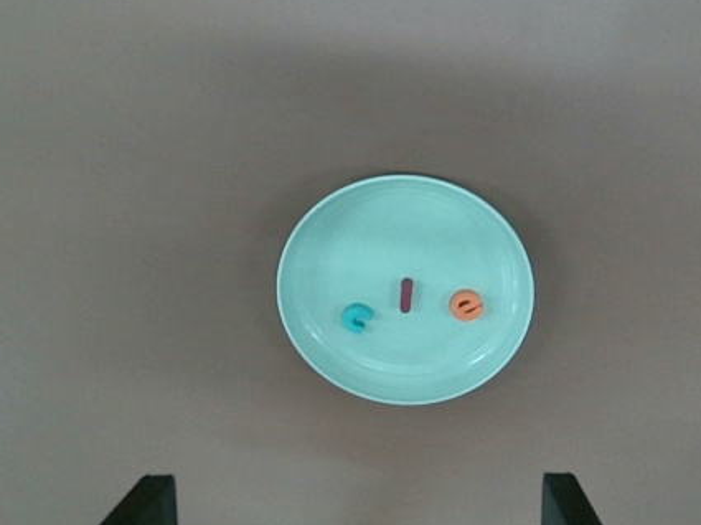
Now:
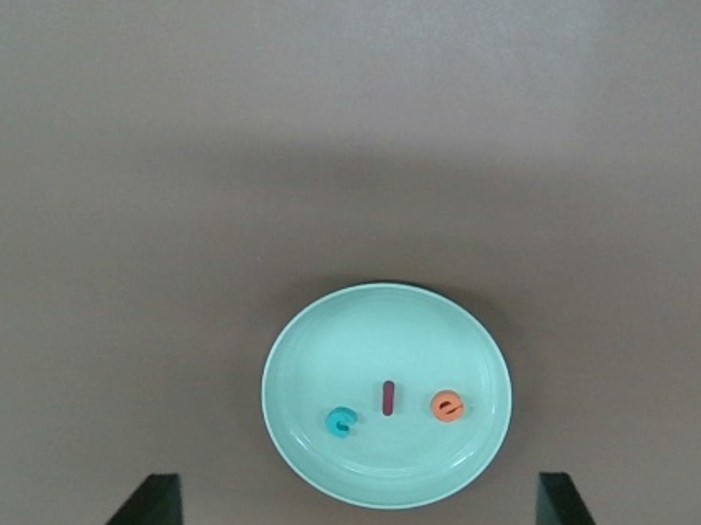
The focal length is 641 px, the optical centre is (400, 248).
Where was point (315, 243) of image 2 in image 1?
[334, 131]
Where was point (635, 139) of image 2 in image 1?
[686, 24]
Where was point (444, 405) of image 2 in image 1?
[463, 304]
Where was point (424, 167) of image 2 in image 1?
[453, 50]
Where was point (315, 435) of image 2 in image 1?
[331, 330]
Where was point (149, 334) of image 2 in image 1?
[160, 223]
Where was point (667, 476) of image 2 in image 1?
[684, 381]
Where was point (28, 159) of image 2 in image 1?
[25, 32]
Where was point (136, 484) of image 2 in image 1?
[150, 374]
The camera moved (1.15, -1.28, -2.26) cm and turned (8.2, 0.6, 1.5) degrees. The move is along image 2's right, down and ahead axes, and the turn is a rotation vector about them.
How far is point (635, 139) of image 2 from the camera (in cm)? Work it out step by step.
Match in image 1: (686, 24)
Lens distortion: small
Corrected for the turn = (686, 24) rotated by (-8.2, -0.6, -1.5) degrees = (663, 117)
Disparity in x = 663 - 635 = 28 px
Pixels from centre = 663 - 400 = 263 px
Depth = (focal length * move right - pixels from centre * move ahead) / disparity = (641 * 1.15 - 263 * (-2.26)) / 28 = (737.15 - (-594.38)) / 28 = 1331.53 / 28 = 47.6 cm
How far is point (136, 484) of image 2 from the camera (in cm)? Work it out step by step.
Match in image 1: (150, 374)
Lens distortion: small
Corrected for the turn = (150, 374) rotated by (-8.2, -0.6, -1.5) degrees = (137, 481)
Disparity in y = 481 - 484 = -3 px, too small to triangulate
Depth by eye ~ 56.2 cm
